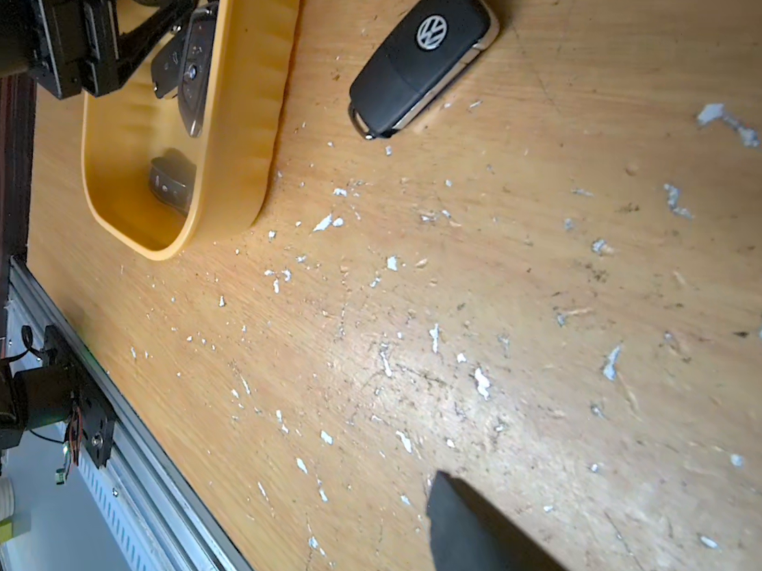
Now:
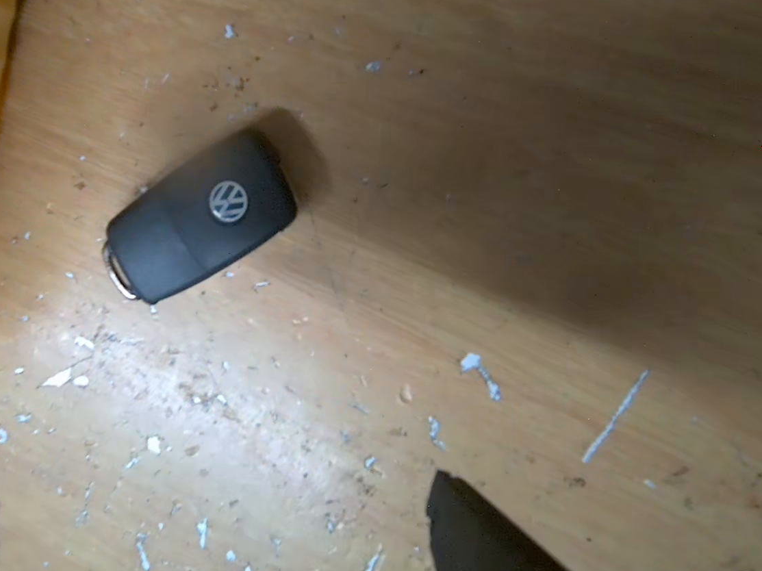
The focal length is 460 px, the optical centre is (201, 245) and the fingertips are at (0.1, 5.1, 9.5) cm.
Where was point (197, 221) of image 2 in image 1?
[410, 57]
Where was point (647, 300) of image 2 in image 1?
out of view
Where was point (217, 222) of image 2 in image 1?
[424, 51]
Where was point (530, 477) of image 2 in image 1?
out of view
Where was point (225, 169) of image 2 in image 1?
[427, 9]
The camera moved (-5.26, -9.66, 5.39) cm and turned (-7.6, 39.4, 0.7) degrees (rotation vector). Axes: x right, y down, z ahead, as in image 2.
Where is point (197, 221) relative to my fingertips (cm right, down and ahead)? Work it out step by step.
In image 1: (410, 57)
Lens distortion: small
Without the rotation = (410, 57) rotated by (7.6, -39.4, -0.7) degrees = (77, -7)
Disparity in y = -7 - 221 = -228 px
Pixels from centre = -7 - 245 = -252 px
Depth = (focal length * move down - pixels from centre * move ahead) / disparity = (460 * (-9.66) - (-252) * 5.39) / (-228) = (-4443.6 - (-1358.28)) / (-228) = -3085.32 / (-228) = 13.5 cm
Right of the camera = (x - centre x) * depth / focal length = (197 - 201) * 13.5 / 460 = -0.1 cm
Down from the camera = (y - centre y) * depth / focal length = (221 - 245) * 13.5 / 460 = -0.7 cm
From the fingertips = (right, down, depth) - fingertips = (-0.1, -0.7, 13.5) - (0.1, 5.1, 9.5) = (-0.2, -5.8, 4.0) cm
Between the fingers? no
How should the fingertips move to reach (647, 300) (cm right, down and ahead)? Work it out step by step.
In image 1: out of view, so can't triangulate
Depth: about 13.1 cm
Right of the camera = (x - centre x) * depth / focal length = (647 - 201) * 13.1 / 460 = 12.7 cm
Down from the camera = (y - centre y) * depth / focal length = (300 - 245) * 13.1 / 460 = 1.6 cm
From the fingertips = (right, down, depth) - fingertips = (12.7, 1.6, 13.1) - (0.1, 5.1, 9.5) = (12.6, -3.5, 3.6) cm
Between the fingers? no
